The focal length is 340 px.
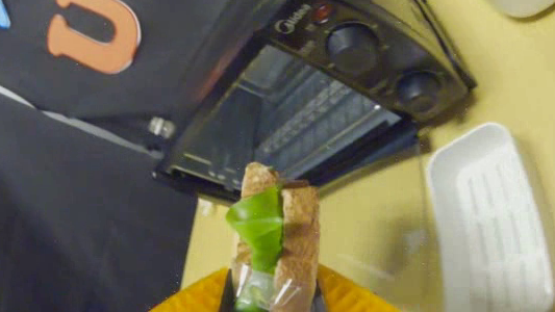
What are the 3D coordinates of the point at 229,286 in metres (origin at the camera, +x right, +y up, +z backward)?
(-0.019, -0.063, -0.130)

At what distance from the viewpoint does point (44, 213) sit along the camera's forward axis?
3.403ft

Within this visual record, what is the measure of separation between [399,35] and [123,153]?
895 millimetres

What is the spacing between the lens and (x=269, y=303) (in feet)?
0.38

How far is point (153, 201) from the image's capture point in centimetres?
104.9

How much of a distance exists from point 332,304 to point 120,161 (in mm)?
964

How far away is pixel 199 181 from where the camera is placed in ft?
1.37

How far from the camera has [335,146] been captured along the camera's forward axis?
0.37 meters

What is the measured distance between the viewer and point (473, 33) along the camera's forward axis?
1.013 ft

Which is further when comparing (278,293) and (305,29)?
(305,29)

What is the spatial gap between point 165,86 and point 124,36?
7.31 inches

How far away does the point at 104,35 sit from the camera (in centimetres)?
71.6

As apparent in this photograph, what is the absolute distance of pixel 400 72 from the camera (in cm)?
24.5

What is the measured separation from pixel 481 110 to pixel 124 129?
90.0 cm

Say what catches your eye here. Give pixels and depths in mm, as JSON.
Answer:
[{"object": "brown-bread lettuce sandwich", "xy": [274, 264], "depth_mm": 120}]

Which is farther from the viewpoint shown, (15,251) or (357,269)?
(15,251)

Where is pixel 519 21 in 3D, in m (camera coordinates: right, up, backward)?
(0.254, 0.151, -0.251)
